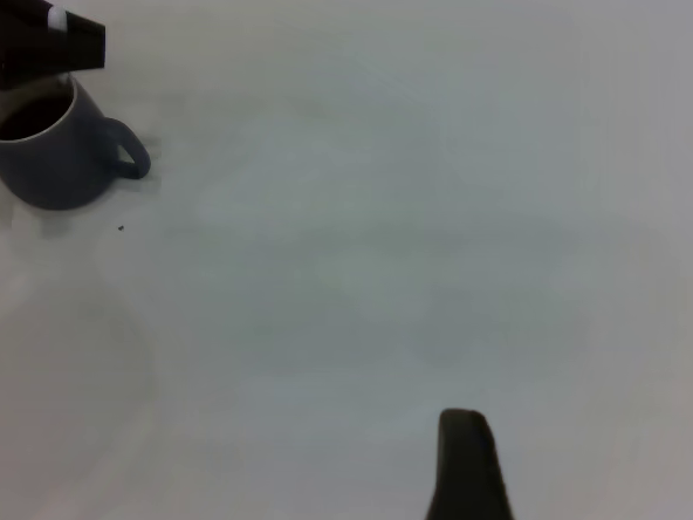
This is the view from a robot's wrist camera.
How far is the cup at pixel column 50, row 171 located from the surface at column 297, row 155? about 0.196 meters
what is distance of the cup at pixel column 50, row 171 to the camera about 0.551 meters
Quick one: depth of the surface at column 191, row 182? about 0.602 meters
